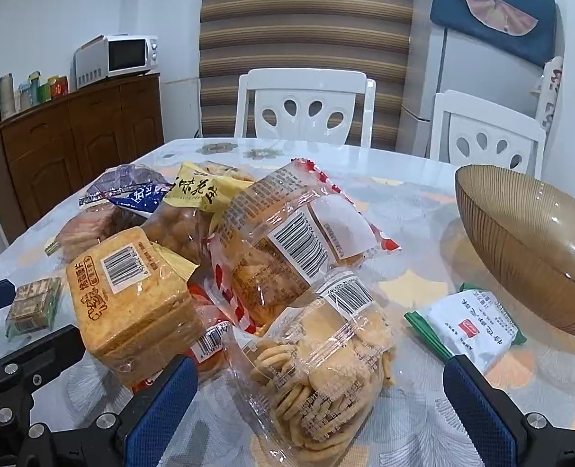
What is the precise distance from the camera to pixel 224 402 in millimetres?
132

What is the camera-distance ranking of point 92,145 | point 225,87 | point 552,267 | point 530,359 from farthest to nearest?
point 225,87, point 92,145, point 530,359, point 552,267

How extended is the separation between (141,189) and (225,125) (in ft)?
5.610

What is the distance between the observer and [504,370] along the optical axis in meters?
0.135

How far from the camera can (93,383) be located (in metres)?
0.132

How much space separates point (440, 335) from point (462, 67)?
111.8 centimetres

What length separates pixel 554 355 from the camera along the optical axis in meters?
0.135

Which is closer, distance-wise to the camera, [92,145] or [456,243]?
[456,243]

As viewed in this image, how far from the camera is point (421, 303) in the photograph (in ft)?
0.630

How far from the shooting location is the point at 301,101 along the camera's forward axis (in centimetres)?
71.4

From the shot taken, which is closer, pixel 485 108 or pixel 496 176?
pixel 496 176

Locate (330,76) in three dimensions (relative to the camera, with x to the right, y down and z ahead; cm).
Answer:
(9.9, -41.0, 67.1)

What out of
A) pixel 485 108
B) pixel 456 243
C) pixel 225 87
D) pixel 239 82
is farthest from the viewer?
pixel 225 87

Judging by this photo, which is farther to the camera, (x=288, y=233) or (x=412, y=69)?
(x=412, y=69)

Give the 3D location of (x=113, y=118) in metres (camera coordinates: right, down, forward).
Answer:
(-0.903, -0.621, 1.243)

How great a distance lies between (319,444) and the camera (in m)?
0.098

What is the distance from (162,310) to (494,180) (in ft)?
1.154

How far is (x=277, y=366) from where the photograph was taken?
113mm

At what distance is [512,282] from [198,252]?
0.217 metres

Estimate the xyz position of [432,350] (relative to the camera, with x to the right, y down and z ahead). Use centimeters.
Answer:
(9.0, 7.1, 15.6)

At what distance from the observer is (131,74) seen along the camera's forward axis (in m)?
1.313

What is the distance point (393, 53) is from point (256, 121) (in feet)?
3.774

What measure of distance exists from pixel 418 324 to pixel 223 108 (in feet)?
6.134
